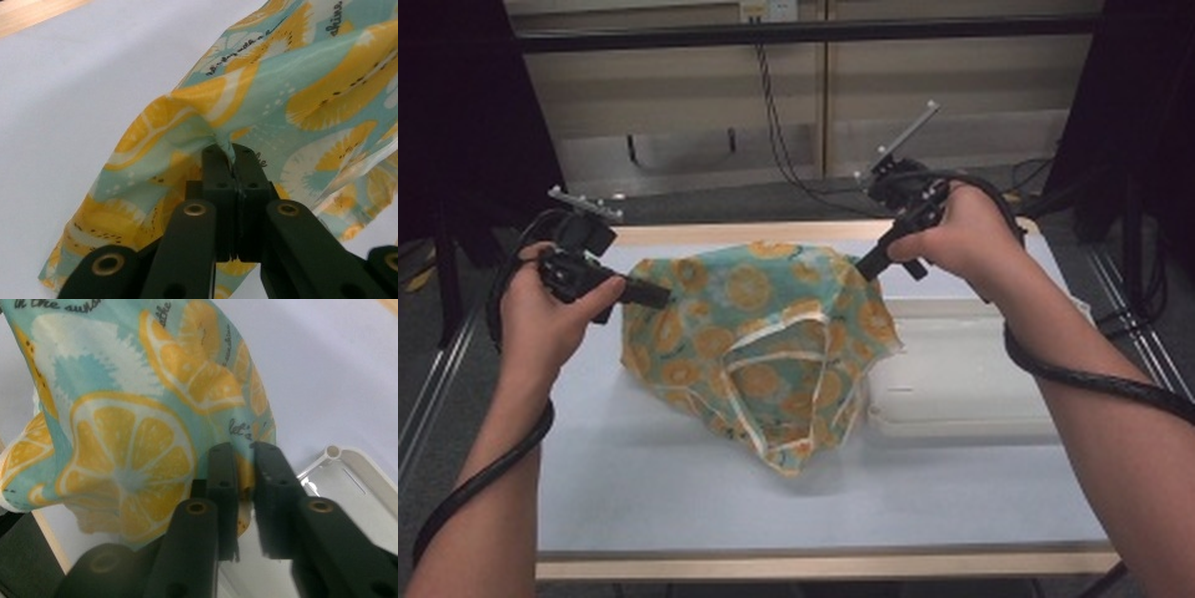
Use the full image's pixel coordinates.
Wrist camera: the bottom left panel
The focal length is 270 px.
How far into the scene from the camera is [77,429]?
9.3cm

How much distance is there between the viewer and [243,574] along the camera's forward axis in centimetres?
29.0

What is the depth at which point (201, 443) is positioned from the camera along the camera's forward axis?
107 mm

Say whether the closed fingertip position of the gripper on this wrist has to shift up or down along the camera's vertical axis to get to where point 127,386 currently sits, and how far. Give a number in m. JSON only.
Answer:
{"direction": "up", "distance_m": 0.027}

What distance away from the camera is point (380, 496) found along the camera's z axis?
0.276 meters

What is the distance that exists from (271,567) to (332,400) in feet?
0.672

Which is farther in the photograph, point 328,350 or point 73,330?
point 328,350

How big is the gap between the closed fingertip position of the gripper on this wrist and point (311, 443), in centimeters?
22.8

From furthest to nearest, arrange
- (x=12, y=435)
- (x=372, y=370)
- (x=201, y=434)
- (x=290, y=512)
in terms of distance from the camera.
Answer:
(x=12, y=435) > (x=372, y=370) > (x=201, y=434) > (x=290, y=512)

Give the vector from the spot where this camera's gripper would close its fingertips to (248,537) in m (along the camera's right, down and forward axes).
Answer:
(0.038, 0.092, 0.185)

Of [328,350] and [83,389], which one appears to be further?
[328,350]

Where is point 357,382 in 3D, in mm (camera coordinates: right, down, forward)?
(191, -79, 311)

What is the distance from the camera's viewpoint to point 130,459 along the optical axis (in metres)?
0.096

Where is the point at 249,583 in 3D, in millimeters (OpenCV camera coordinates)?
(54, 145, 287)

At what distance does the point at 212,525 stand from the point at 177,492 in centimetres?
4.8

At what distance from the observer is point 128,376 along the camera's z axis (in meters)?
0.092

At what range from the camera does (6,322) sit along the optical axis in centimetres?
42.8

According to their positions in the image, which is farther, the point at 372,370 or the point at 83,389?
the point at 372,370

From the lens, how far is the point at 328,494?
0.290m

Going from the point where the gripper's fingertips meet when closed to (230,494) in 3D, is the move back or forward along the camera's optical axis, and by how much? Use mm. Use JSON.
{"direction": "back", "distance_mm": 33}

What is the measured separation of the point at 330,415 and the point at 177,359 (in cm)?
27.1

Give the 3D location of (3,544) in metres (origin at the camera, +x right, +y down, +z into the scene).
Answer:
(-0.332, 0.162, 0.482)

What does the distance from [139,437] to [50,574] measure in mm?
467

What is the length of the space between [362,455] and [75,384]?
0.265 meters

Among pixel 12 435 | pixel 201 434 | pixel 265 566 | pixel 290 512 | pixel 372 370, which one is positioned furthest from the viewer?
pixel 12 435

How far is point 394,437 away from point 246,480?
0.278 metres

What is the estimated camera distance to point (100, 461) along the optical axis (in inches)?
3.75
